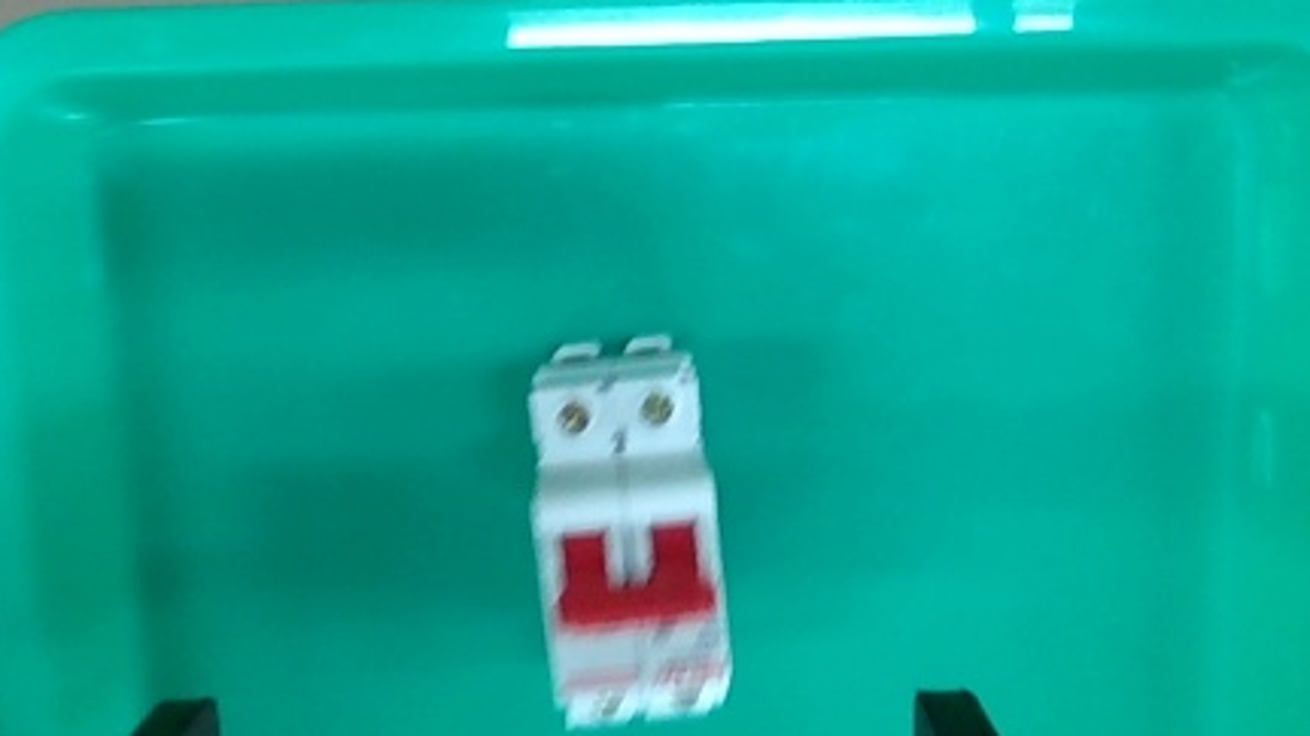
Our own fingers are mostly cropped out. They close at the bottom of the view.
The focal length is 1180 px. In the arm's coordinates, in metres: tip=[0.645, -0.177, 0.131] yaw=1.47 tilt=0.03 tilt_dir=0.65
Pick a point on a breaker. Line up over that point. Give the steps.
Breaker: pixel (627, 509)
Where the gripper would land: (582, 536)
Gap right in the picture ≈ 0.009 m
Gap up in the picture ≈ 0.006 m
Picture right, in the arm's axes = (cos(yaw), sin(yaw)) = (cos(1.47), sin(1.47)) = (0.101, 0.995)
Picture up, in the arm's axes = (-sin(yaw), cos(yaw)) = (-0.995, 0.101)
Move = gap right × picture right + gap up × picture up = 0.009 × (0.101, 0.995) + 0.006 × (-0.995, 0.101) = (-0.005, 0.010) m
Goal = tip + move = (0.645, -0.177) + (-0.005, 0.010) = (0.640, -0.167) m
Distance to move = √((-0.005)² + 0.010²) = 0.011 m
Lined up before the move (within 0.02 m)? 0.011 < 0.02, so yes
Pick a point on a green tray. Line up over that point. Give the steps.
Green tray: pixel (1025, 269)
Where the gripper would land: (582, 536)
Gap right in the picture ≈ 0.110 m
Gap up in the picture ≈ 0.045 m
Picture right, in the arm's axes = (cos(yaw), sin(yaw)) = (cos(1.47), sin(1.47)) = (0.101, 0.995)
Picture up, in the arm's axes = (-sin(yaw), cos(yaw)) = (-0.995, 0.101)
Move = gap right × picture right + gap up × picture up = 0.110 × (0.101, 0.995) + 0.045 × (-0.995, 0.101) = (-0.034, 0.114) m
Goal = tip + move = (0.645, -0.177) + (-0.034, 0.114) = (0.611, -0.063) m
Distance to move = √((-0.034)² + 0.114²) = 0.119 m
Lined up before the move (within 0.02 m)? 0.119 ≥ 0.02, so no
